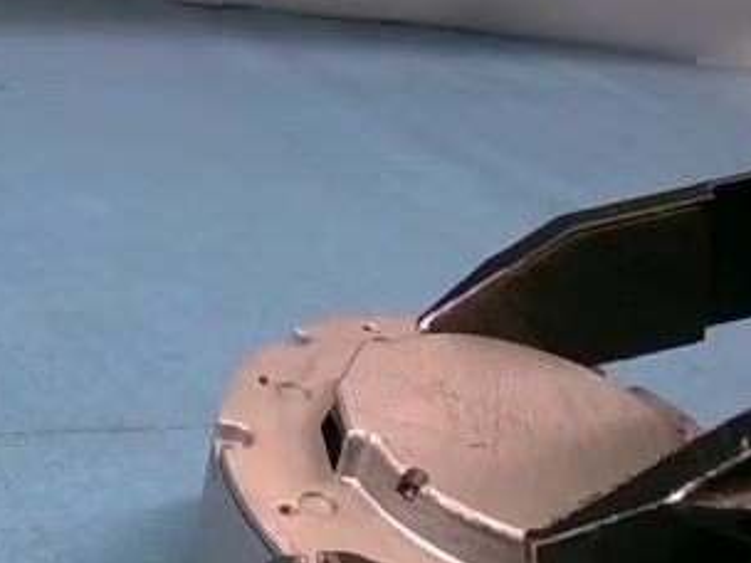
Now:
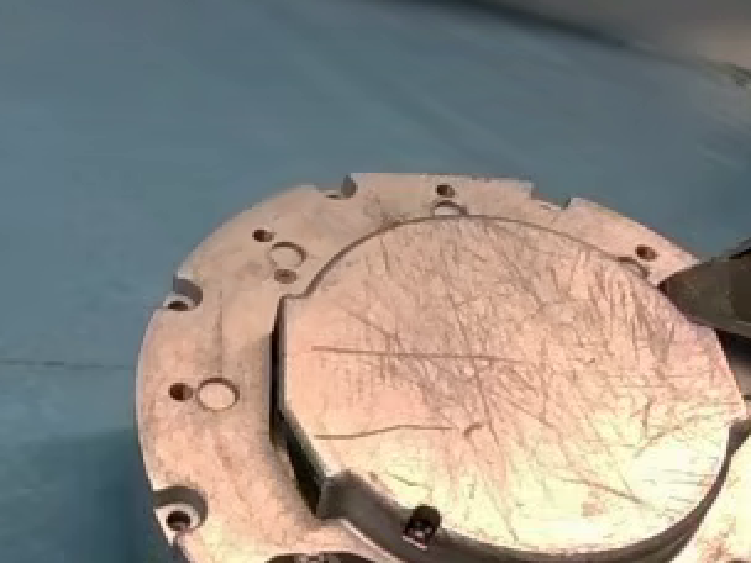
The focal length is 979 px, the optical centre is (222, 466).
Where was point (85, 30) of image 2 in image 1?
[141, 129]
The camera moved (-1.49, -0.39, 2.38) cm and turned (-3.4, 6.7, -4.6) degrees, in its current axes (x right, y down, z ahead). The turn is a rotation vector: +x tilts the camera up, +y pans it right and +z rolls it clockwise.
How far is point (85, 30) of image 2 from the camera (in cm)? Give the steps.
Match in image 1: (141, 129)
Lens distortion: small
Corrected for the turn = (141, 129) rotated by (3.4, -6.7, 4.6) degrees = (52, 46)
Parallax in x = 52 − 85 = -33 px
Pixels from centre = 52 − 222 = -170 px
Depth = (focal length × move right − pixels from centre × move ahead) ÷ parallax = (979 × (-1.49) − (-170) × 2.38) ÷ (-33) = (-1458.71 − (-404.6)) ÷ (-33) = -1054.11 ÷ (-33) = 31.9 cm
